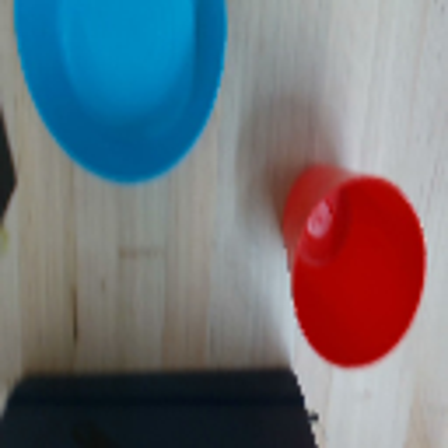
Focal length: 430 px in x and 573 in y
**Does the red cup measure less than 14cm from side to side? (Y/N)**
Y.

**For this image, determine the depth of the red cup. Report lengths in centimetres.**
27.2cm.

